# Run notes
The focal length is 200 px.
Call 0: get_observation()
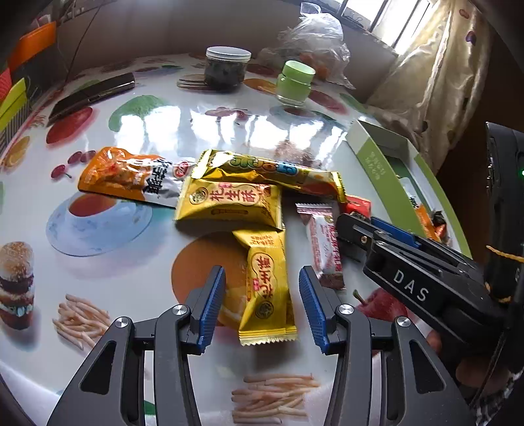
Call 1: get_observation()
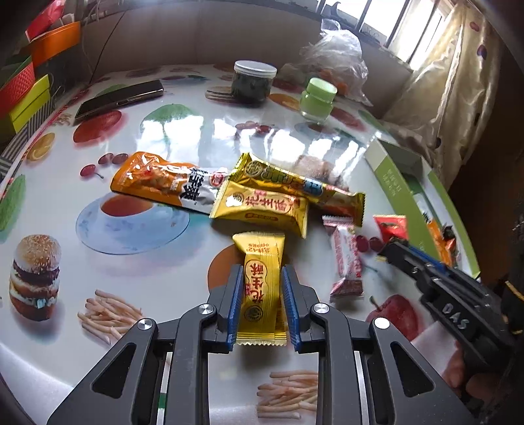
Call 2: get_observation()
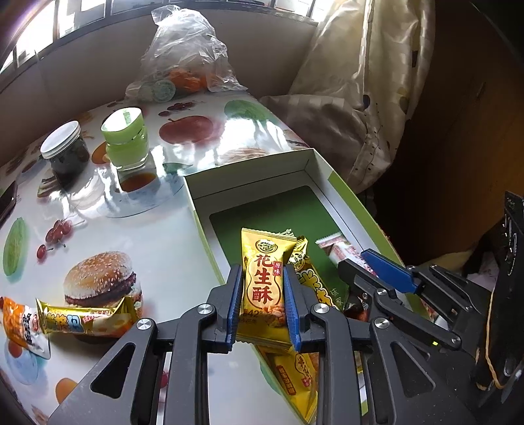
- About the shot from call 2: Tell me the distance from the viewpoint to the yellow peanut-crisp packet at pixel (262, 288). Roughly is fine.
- 4 inches.
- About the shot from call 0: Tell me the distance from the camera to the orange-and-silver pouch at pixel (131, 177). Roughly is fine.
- 5 inches.
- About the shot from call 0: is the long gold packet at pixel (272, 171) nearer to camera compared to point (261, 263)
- No.
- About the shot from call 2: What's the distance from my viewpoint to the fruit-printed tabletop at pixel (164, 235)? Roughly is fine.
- 7 inches.
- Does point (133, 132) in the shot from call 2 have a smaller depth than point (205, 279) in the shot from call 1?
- No.
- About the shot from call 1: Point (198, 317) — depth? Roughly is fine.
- 3 inches.
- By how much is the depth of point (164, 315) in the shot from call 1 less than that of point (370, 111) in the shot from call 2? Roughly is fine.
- 11 inches.
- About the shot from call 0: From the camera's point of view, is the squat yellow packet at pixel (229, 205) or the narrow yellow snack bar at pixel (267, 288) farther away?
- The squat yellow packet.
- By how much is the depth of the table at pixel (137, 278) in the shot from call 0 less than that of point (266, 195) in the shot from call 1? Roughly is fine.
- 2 inches.
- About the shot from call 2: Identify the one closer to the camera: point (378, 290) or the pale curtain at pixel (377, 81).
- Point (378, 290).
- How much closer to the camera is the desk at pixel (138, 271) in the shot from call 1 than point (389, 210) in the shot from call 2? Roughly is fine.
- 25 inches.
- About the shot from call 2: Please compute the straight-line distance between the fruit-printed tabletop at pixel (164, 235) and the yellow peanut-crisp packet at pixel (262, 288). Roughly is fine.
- 5 inches.
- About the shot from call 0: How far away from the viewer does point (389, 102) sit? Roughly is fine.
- 21 inches.
